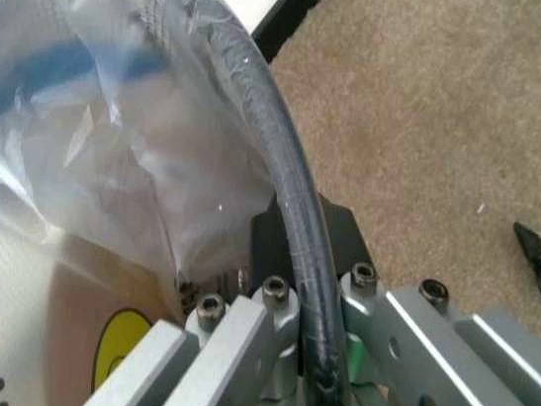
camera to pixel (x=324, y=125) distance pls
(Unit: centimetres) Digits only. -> 41.6
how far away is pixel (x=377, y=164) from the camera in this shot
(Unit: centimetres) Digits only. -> 37.4
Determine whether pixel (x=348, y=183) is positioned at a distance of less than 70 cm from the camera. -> yes
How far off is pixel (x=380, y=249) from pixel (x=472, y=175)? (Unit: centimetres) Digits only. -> 10.5
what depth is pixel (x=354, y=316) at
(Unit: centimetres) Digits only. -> 9.0
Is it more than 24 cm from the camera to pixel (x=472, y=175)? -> yes
